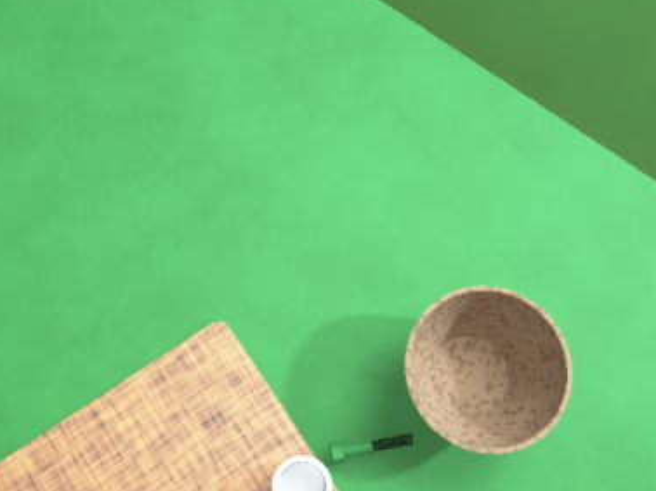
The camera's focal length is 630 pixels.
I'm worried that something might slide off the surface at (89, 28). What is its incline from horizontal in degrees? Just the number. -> 0
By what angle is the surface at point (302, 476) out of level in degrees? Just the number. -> 0
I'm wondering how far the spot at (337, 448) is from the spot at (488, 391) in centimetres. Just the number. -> 10.7
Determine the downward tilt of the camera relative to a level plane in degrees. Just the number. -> 72
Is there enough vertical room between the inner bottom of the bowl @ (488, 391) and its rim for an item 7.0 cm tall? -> nope
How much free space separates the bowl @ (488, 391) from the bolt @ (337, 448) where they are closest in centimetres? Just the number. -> 2.1
